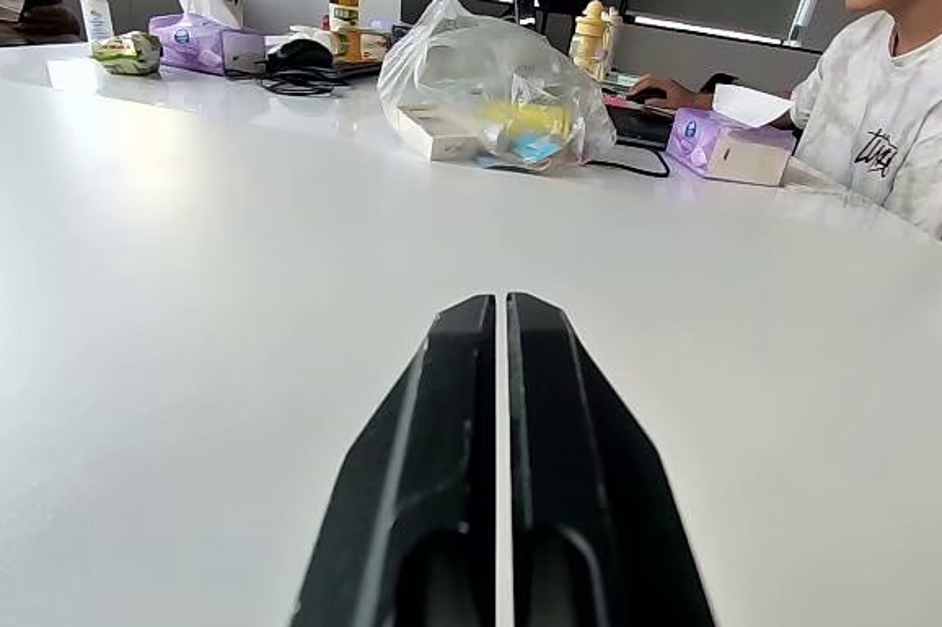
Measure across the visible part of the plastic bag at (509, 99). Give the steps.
Actual size ≈ 26.3 cm
Opposite edges: (395, 47), (611, 147)
Size in the image = √((611 − 395)² + (147 − 47)²) = 238 px
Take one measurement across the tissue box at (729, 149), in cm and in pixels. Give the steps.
Actual size ≈ 15.1 cm
Opposite edges: (671, 134), (786, 165)
Size in the image = √((786 − 671)² + (165 − 134)²) = 119 px
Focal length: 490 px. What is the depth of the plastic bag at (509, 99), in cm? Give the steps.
Distance from the camera = focal length × actual size ÷ size in the image = 490 × 26.3 ÷ 238 = 54.1 cm
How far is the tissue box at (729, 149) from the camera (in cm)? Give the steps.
Distance from the camera = focal length × actual size ÷ size in the image = 490 × 15.1 ÷ 119 = 62.2 cm
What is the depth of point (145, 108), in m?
0.521
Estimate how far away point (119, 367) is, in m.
0.182
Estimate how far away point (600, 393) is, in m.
0.069
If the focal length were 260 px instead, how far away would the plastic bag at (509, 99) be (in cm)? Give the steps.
Distance from the camera = focal length × actual size ÷ size in the image = 260 × 26.3 ÷ 238 = 28.7 cm
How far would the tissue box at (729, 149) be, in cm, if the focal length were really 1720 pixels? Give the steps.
Distance from the camera = focal length × actual size ÷ size in the image = 1720 × 15.1 ÷ 119 = 218.3 cm
